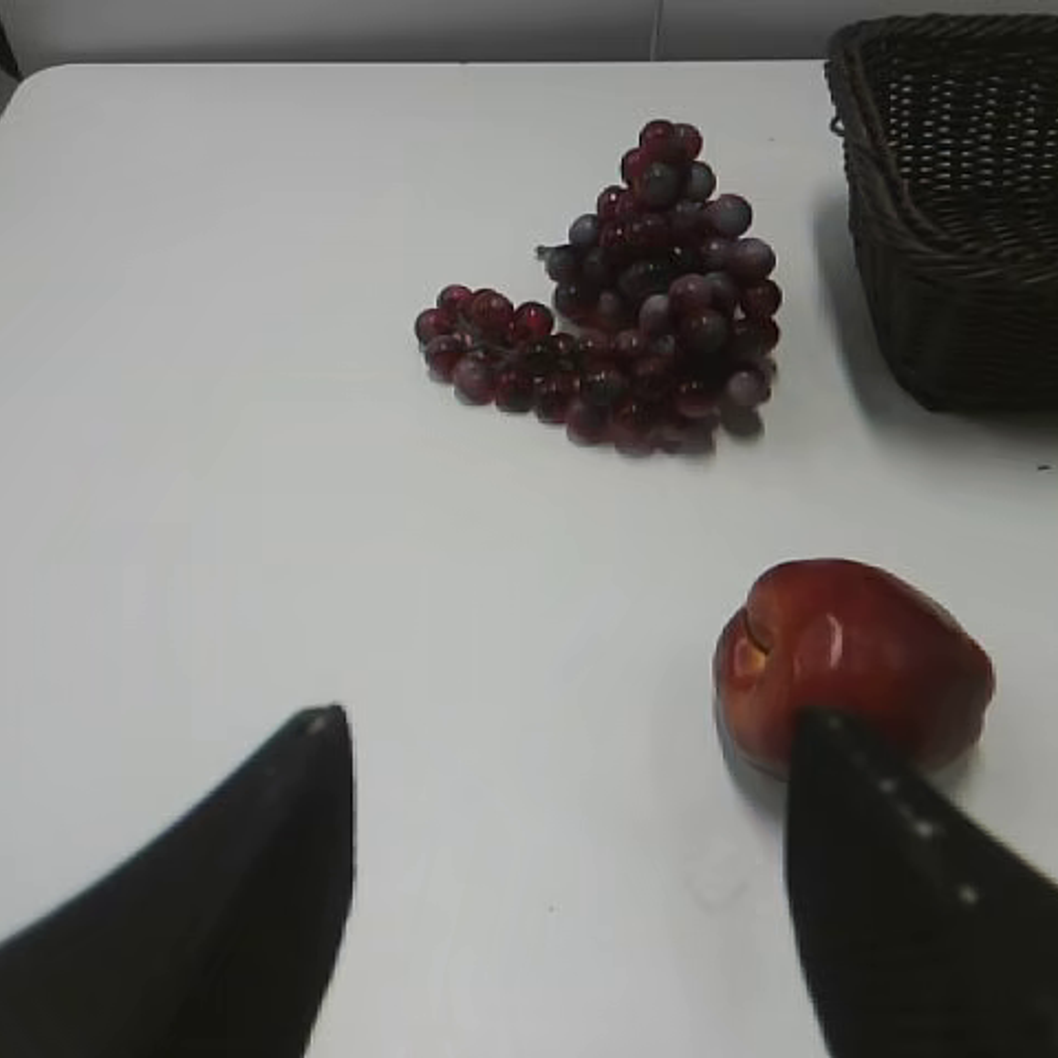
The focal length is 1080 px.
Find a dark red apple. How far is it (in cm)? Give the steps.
Pixel: (836, 633)
Endpoints: (714, 671), (987, 659)
Size in the image = sqrt((987 - 714)^2 + (671 - 659)^2) = 273 px
Real size ≈ 8.2 cm
Depth = focal length * real size / size in the image = 1080 * 8.2 / 273 = 32.4 cm
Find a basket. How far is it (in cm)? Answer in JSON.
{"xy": [1045, 166], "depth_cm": 53.3}
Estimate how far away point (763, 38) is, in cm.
69.0
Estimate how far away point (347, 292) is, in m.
0.526
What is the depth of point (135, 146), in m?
0.609
